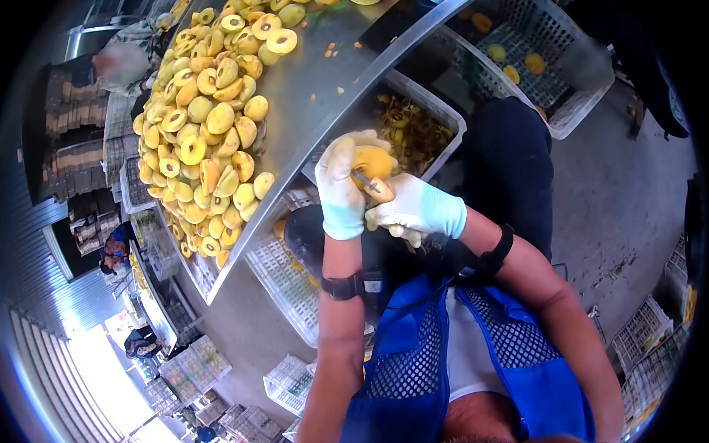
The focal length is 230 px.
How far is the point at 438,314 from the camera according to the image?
0.997ft

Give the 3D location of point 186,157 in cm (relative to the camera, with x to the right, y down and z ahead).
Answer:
(-40.4, -16.0, 43.9)

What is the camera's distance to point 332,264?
33.6cm

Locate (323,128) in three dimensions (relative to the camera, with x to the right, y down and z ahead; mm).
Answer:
(-53, -161, 374)

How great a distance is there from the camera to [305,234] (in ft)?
1.428

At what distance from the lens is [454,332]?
25.7 cm

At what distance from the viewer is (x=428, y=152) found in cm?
65.7

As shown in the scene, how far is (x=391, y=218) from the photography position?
0.291 meters

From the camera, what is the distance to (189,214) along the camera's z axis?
524 millimetres

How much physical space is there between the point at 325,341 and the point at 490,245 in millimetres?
291

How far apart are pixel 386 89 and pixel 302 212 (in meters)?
0.539

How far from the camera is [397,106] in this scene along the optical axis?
698 millimetres

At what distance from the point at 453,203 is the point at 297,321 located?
2.514 feet

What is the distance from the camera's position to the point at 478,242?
0.273 metres

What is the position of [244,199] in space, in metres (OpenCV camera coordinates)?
(-0.260, -0.053, 0.506)

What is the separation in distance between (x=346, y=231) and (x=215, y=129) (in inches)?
14.90

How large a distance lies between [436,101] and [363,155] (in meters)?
0.274

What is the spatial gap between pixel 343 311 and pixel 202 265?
0.753 meters
